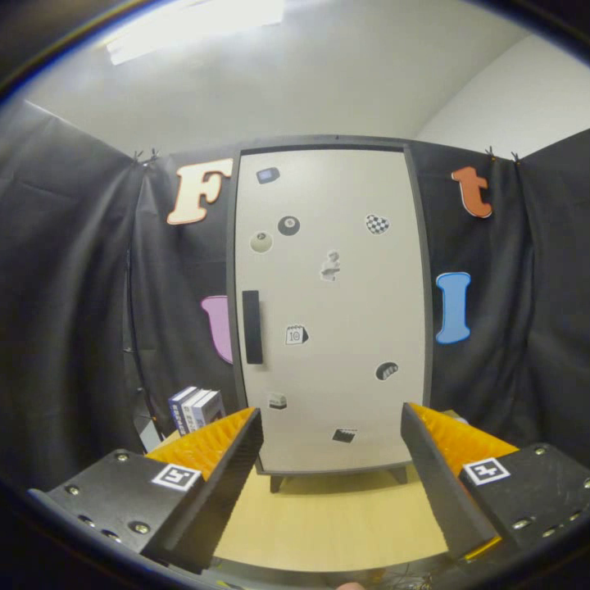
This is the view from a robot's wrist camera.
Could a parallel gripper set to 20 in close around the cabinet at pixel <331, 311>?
yes
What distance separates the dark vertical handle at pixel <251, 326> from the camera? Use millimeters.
476 mm
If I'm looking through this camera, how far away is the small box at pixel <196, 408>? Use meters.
0.655 m
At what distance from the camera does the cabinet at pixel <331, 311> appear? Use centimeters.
50.2 cm
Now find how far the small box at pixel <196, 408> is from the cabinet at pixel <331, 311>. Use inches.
21.1 in
